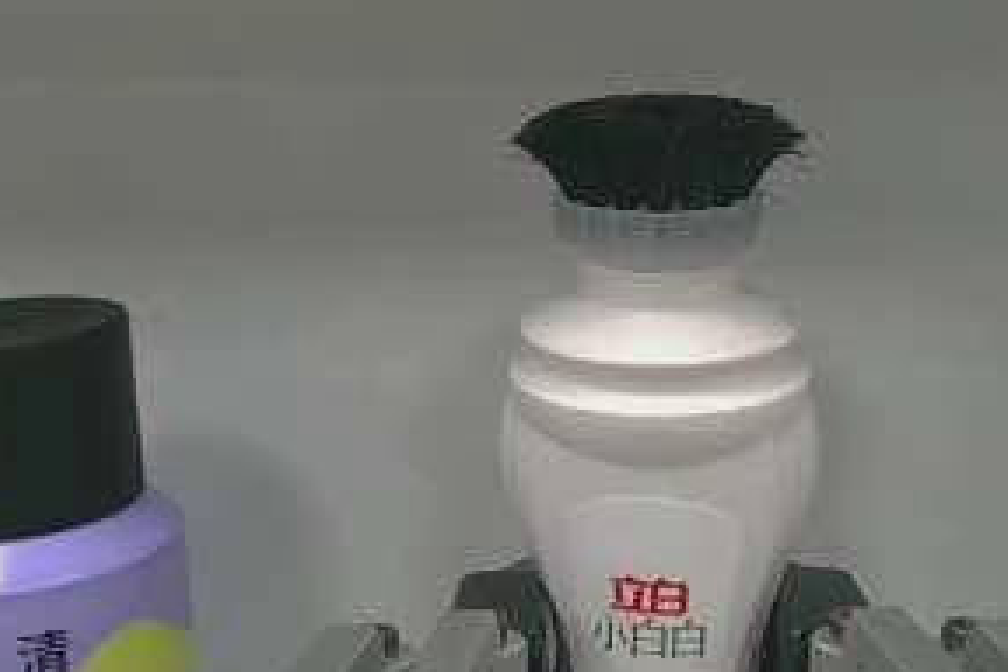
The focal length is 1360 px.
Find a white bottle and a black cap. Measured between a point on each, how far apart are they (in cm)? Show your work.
White bottle: pixel (659, 432), depth ≈ 16.6 cm
Black cap: pixel (5, 397), depth ≈ 17.3 cm
Difference in the image plane ≈ 8.4 cm
Depth difference = 17.3 − 16.6 = 0.7 cm
Straight-line distance = √(difference in the image plane² + depth difference²) = √(8.4² + 0.7²) = 8.4 cm
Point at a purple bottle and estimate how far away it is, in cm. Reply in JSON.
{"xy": [22, 596], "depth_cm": 17.5}
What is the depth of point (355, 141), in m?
0.225
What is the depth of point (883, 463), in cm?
23.1
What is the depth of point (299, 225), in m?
0.229
